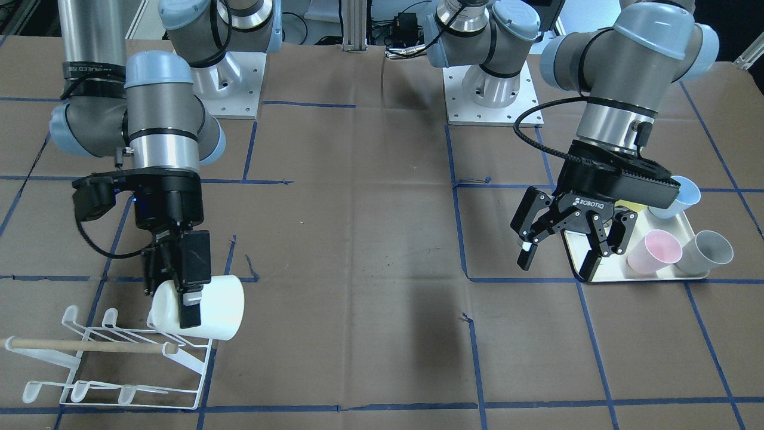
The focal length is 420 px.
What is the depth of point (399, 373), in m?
0.769
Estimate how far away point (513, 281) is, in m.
0.869
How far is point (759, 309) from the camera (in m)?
0.865
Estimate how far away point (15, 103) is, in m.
1.045
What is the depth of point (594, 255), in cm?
54.3
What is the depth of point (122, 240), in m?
0.872
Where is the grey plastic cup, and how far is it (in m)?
(706, 251), 0.879 m
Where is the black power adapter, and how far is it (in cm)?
(405, 23), 223.5 cm
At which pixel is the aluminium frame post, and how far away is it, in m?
(354, 12), 1.090 m
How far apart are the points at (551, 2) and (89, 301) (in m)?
2.220
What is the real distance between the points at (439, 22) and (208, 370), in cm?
83.8
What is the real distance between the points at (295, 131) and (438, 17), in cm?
42.6
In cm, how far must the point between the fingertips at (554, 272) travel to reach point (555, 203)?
10.0
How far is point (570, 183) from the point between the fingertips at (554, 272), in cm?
12.6
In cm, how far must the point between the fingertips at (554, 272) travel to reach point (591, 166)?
15.0
